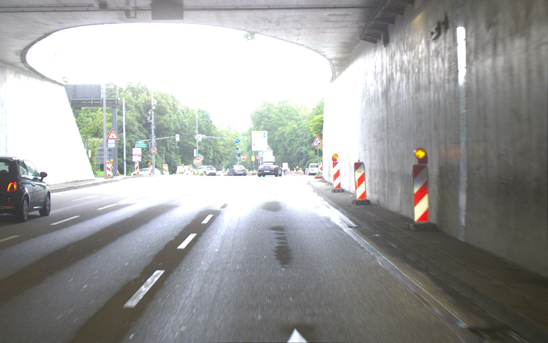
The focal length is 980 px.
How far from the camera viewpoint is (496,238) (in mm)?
13218

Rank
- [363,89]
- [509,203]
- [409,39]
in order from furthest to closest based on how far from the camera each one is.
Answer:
1. [363,89]
2. [409,39]
3. [509,203]

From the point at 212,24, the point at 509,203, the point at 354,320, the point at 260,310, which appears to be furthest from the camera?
the point at 212,24

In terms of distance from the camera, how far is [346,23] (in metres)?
27.4

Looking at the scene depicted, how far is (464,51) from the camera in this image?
15527 mm

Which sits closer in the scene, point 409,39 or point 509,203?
point 509,203

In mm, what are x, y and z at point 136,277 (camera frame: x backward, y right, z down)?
(-12164, -1682, 1345)

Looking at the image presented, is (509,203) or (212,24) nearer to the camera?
(509,203)

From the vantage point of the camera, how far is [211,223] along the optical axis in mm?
21105

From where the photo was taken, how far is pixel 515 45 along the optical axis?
40.4 feet

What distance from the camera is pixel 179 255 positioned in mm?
14427

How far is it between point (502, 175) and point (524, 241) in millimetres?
1551

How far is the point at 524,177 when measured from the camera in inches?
472

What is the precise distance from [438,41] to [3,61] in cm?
2197

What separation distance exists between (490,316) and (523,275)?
198cm

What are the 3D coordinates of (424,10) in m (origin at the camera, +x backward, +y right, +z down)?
(-19.34, 3.02, -3.09)

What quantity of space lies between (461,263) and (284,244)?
15.6 ft

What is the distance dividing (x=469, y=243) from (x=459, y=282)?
3.17m

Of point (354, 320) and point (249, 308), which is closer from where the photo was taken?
point (354, 320)

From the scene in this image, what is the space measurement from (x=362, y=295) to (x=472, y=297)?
1169 millimetres

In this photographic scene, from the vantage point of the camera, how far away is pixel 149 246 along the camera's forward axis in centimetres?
1611

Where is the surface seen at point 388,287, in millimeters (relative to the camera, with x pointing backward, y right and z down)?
(-11232, 1337, 1368)

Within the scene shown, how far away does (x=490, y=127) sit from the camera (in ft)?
45.1
